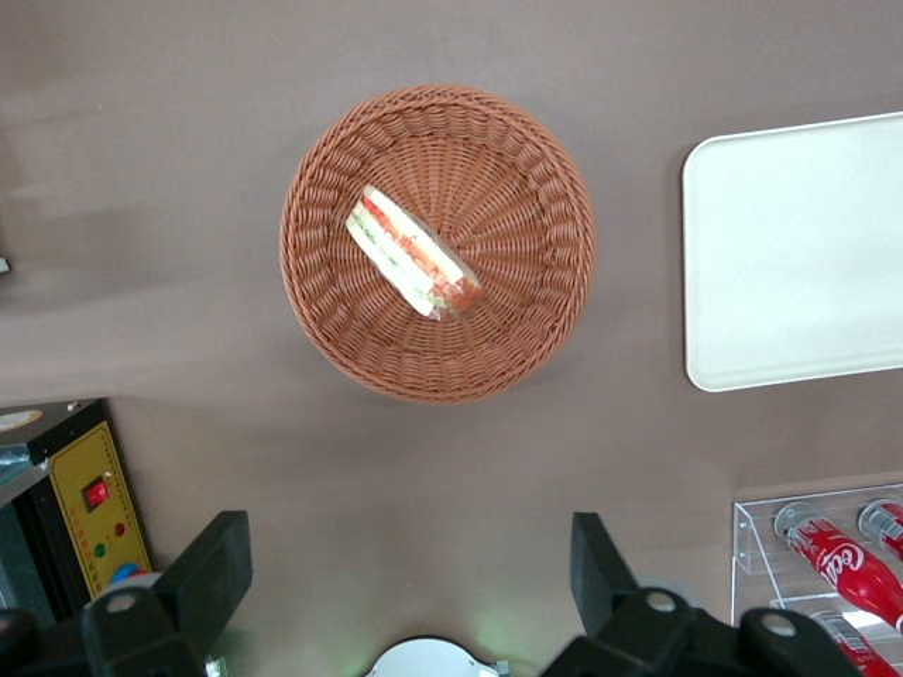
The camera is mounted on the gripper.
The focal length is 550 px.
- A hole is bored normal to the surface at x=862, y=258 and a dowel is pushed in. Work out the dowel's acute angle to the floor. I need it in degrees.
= 90
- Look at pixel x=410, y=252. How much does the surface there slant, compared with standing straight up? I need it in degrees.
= 46
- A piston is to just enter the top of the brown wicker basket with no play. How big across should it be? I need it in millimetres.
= 274
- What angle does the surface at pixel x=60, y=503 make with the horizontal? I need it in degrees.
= 89
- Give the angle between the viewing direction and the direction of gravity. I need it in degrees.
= 15
